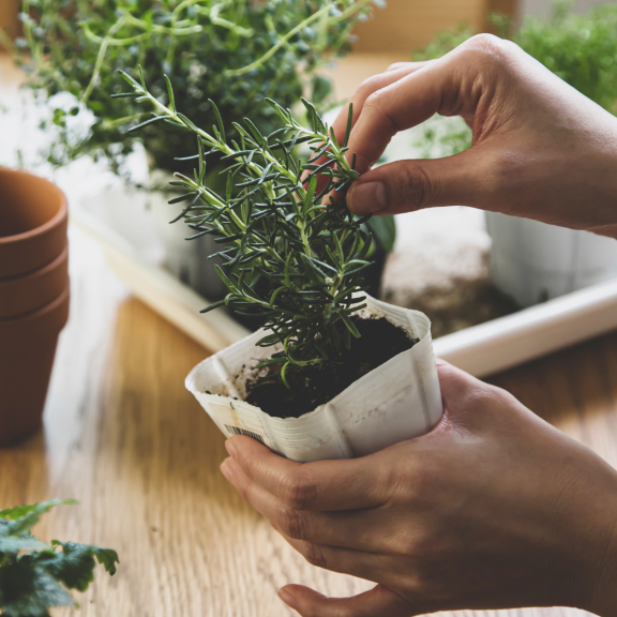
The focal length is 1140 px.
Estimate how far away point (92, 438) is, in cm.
60.6
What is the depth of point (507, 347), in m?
0.61
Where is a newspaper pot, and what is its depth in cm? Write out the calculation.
Pixel: (342, 416)
Opposite edges: (204, 407), (440, 392)
Span in the image = sqrt((440 - 204)**2 + (407 - 392)**2) = 236 px
Real span ~ 9.1 cm
Depth = focal length * real span / span in the image = 1140 * 9.1 / 236 = 44.0 cm
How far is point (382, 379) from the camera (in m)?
0.42
